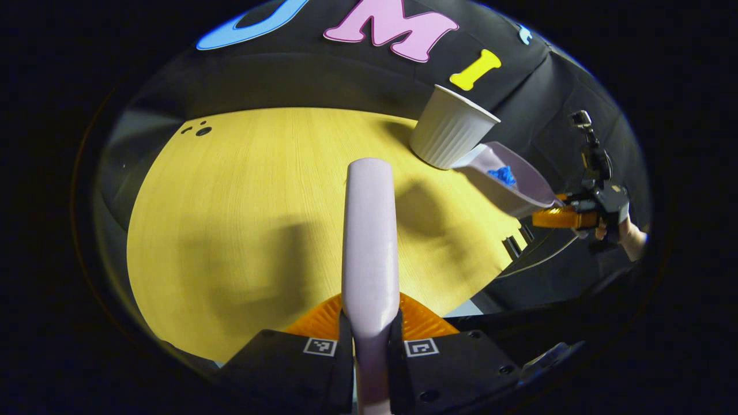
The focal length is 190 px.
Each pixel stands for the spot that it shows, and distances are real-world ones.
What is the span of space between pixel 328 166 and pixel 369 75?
0.408 metres

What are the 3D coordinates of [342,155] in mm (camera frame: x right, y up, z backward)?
(-59, 142, -395)

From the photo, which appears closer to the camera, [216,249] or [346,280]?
[346,280]

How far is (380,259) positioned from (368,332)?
0.053m

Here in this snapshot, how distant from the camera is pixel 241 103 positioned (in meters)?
0.387

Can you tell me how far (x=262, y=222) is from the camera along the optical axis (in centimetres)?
25.3

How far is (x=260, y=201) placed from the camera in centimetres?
27.1

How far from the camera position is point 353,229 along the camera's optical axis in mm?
118

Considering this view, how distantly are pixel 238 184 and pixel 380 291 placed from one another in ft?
1.042

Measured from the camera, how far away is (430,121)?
0.398m

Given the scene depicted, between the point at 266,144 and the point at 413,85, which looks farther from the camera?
the point at 413,85

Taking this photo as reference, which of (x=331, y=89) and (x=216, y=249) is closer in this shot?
(x=216, y=249)

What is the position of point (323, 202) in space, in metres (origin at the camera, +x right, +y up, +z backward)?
(-0.077, 0.017, -0.310)

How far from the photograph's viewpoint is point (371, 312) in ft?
0.305

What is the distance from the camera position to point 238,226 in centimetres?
23.5

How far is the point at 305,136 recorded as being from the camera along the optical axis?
1.313ft

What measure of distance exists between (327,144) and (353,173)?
312 mm

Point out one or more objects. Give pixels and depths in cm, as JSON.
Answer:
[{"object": "broom", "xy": [369, 230], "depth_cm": 11.8}]
